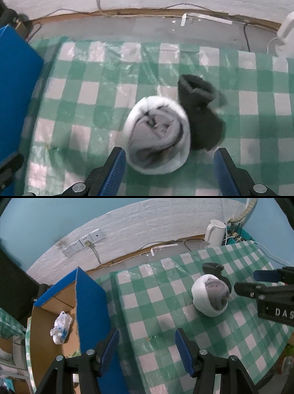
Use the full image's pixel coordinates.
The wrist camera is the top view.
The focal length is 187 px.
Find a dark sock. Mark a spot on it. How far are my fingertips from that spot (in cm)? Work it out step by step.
Where the fingertips would meet: pixel (171, 156), depth ≈ 12.9 cm
Dark sock: pixel (202, 115), depth ≈ 21.7 cm
Ahead = object depth - fingertip depth = 21.7 - 12.9 = 8.8 cm
Right of the fingertips ≈ 3.8 cm
Down from the fingertips ≈ -2.5 cm
Straight-line distance = sqrt(ahead^2 + right^2 + down^2) = sqrt(8.8^2 + 3.8^2 + (-2.5)^2) = 9.9 cm
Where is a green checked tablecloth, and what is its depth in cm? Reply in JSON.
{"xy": [267, 166], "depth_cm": 22.5}
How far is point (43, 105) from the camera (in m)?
0.24
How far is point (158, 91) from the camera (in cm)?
26.3
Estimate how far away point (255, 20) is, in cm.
74.2
